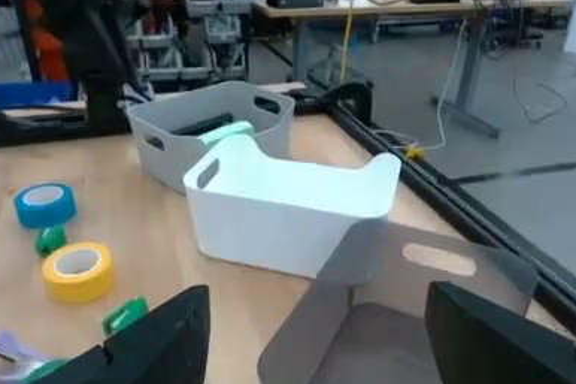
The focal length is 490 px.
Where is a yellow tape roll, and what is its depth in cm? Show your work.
Location: (78, 266)
Edges: (42, 272), (112, 272)
Size in the image = 112 - 42 = 70 px
Physical size: about 6.1 cm
Depth = focal length * physical size / size in the image = 490 * 6.1 / 70 = 42.7 cm
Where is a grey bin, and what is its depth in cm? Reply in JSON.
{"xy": [363, 314], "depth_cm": 41.6}
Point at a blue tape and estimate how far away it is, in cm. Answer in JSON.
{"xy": [45, 202], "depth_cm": 54.6}
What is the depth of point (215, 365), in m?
0.37
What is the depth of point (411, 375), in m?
0.36
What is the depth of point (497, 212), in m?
2.22
